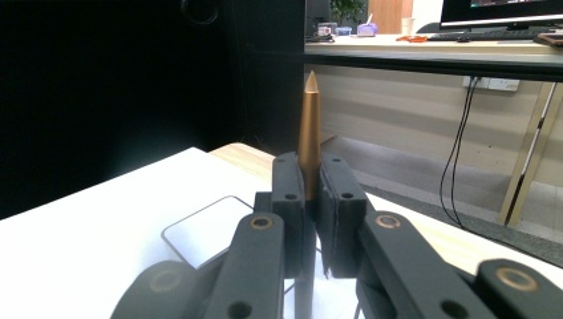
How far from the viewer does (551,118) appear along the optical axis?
3.302 feet

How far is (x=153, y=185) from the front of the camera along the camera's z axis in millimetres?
454

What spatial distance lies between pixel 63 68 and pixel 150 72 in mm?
327

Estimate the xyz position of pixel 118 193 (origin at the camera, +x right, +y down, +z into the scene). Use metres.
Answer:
(-0.249, 0.053, 0.441)

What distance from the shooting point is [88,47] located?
43.55 inches

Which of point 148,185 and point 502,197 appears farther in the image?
point 502,197

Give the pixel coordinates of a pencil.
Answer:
(308, 136)

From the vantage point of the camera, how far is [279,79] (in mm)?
1352

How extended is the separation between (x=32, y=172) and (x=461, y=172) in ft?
5.888

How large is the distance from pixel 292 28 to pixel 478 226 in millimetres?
1167

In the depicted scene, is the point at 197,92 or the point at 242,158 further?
the point at 197,92

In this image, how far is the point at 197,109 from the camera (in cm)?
151.4

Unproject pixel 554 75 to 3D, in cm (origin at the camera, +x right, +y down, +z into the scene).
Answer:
(65.1, -19.9, 68.4)

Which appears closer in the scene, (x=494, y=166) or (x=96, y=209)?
(x=96, y=209)

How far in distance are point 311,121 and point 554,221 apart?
5.232 feet

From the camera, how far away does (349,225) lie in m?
0.075

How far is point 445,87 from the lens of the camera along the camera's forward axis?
1184mm

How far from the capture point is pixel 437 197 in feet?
4.666
